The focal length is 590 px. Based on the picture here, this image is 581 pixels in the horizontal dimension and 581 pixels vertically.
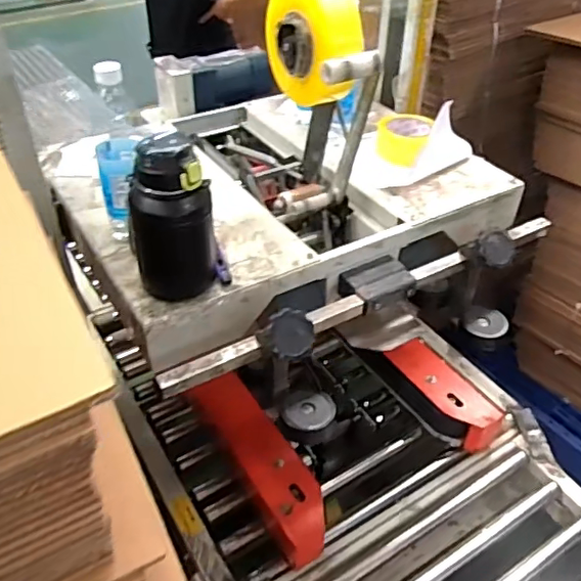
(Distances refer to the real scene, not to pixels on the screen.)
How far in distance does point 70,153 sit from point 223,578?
2.594ft

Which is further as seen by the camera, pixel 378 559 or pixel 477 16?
pixel 477 16

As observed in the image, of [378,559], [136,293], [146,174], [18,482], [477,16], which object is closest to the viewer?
[18,482]

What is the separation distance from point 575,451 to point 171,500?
114.3 centimetres

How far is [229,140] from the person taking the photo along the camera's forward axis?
122.8cm

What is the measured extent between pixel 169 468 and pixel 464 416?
55.8 centimetres

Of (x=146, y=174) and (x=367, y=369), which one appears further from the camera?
(x=367, y=369)

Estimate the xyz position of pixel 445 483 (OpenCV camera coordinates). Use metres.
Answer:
(0.286, 0.356, 1.086)

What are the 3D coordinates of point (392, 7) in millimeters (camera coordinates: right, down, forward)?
(200, -554, 1152)

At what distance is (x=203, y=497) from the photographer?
41.54 inches

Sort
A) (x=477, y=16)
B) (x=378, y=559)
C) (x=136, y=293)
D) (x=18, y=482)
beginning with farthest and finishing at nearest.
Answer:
(x=477, y=16) > (x=378, y=559) > (x=136, y=293) > (x=18, y=482)

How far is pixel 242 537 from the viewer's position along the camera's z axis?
100.2cm

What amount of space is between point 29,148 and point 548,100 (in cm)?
116.2

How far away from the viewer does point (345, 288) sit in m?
0.891

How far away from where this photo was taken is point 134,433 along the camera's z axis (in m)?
1.175

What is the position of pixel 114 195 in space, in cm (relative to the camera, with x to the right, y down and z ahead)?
(-24.2, -13.0, 80.8)

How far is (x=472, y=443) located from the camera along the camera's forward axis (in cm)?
111.6

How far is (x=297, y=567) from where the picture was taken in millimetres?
932

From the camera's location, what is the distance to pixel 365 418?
3.949ft

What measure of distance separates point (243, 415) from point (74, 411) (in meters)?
0.751

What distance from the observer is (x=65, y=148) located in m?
1.106

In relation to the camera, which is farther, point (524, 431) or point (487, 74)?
point (487, 74)

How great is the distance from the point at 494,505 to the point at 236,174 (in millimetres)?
815
